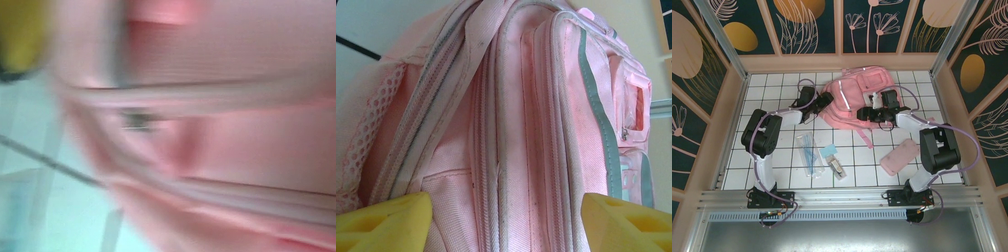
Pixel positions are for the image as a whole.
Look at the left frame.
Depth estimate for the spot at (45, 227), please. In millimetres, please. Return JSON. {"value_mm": 308}
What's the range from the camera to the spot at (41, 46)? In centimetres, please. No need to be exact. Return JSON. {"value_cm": 25}
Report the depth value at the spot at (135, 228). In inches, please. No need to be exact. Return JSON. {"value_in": 9}
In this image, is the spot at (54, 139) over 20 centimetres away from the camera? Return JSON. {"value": true}
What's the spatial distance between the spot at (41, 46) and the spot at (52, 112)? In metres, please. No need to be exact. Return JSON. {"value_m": 0.08}
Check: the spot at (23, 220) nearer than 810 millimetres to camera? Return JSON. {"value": true}
